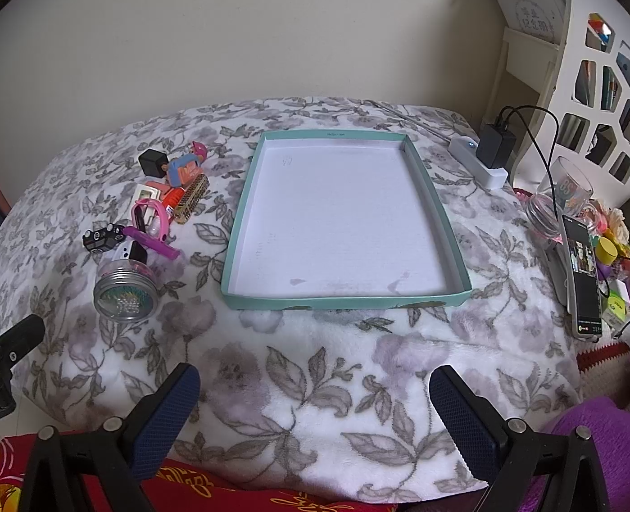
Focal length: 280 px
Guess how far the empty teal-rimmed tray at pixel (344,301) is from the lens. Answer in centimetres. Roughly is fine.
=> 23
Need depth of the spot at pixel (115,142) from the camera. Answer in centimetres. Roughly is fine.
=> 53
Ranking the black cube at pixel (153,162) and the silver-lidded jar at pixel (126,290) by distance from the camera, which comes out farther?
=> black cube
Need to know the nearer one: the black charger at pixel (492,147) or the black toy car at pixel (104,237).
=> black toy car
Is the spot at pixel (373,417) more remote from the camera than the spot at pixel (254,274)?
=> No.
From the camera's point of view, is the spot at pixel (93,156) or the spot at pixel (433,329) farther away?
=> spot at pixel (93,156)
